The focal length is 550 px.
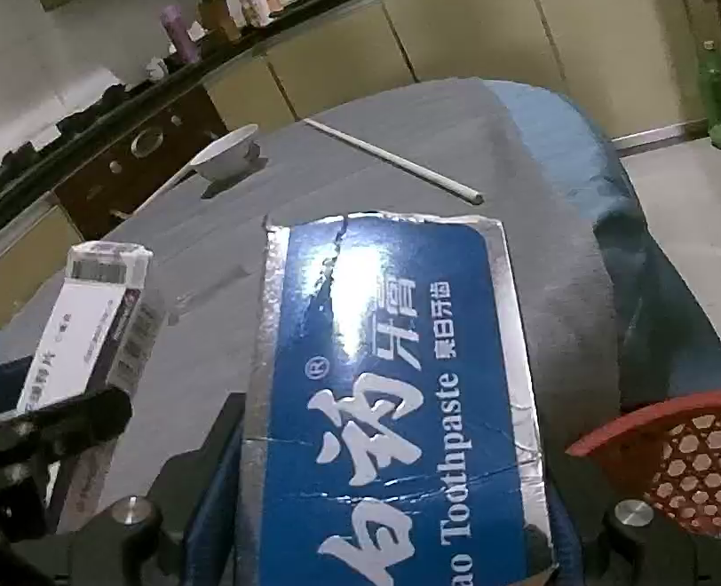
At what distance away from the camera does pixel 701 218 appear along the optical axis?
1157mm

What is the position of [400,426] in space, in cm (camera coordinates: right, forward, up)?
(0.7, 9.4, -2.4)

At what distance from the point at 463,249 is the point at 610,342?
0.205 metres

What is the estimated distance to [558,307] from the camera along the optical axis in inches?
10.88

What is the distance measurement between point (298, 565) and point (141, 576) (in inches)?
1.01

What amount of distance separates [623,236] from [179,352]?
0.351 meters

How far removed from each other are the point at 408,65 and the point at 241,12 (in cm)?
97.8

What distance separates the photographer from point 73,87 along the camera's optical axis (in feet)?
5.229

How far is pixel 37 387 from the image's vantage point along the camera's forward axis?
0.611 feet

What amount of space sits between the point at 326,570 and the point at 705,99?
1.705 m

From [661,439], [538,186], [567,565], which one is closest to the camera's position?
[567,565]

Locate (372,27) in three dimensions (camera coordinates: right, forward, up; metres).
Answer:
(0.033, 1.497, 0.793)

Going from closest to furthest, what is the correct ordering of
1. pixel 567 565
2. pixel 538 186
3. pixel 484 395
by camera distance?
pixel 567 565 → pixel 484 395 → pixel 538 186

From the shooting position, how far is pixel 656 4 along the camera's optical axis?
121.0 cm

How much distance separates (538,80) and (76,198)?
1275 mm

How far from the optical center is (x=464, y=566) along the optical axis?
79 millimetres

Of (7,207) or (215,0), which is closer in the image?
(7,207)

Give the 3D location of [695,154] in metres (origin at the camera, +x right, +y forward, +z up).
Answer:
(0.996, 1.365, 0.397)

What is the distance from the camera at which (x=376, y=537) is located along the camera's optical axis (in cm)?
8.3

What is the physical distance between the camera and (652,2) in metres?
1.209

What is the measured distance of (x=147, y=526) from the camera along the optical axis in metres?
0.073

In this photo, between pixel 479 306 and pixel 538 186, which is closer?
pixel 479 306

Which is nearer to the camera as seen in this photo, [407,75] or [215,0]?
[407,75]
